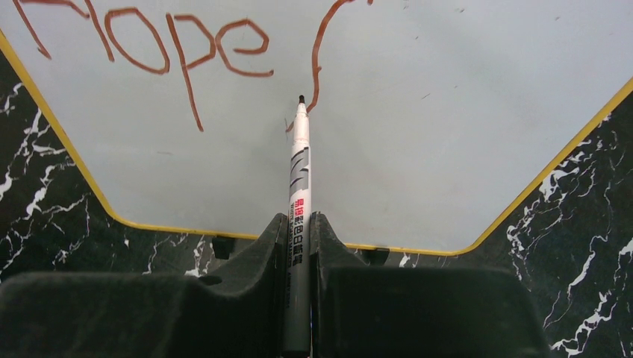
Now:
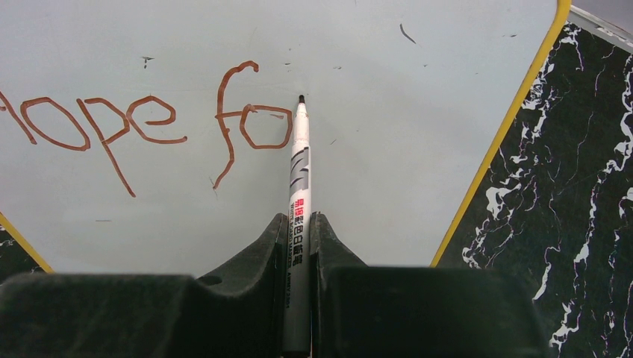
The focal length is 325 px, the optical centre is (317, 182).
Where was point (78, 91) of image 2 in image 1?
[170, 4]
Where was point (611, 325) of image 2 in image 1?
out of view
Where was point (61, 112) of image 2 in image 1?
[146, 28]
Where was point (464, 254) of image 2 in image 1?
[509, 232]
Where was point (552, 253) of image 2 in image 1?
[598, 243]
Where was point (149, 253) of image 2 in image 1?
[204, 192]
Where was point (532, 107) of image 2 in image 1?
hidden
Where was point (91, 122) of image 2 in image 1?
[176, 43]
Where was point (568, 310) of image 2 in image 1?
[604, 300]
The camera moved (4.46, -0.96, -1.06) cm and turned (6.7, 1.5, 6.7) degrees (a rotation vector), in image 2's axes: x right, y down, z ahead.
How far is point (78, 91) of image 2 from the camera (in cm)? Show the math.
Match in image 1: (170, 4)
Lens distortion: small
Without the rotation = (170, 4) rotated by (-6.7, -1.5, -6.7) degrees = (151, 66)
Parallax in x = 151 - 78 = 73 px
Pixels from centre = 151 - 317 = -166 px
Depth = (focal length * move right - pixels from centre * move ahead) / parallax = (325 * 4.46 - (-166) * (-1.06)) / 73 = (1449.5 - 175.96) / 73 = 1273.54 / 73 = 17.4 cm
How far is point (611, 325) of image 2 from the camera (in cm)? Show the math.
Match in image 1: out of view, so can't triangulate
Depth: about 37.7 cm
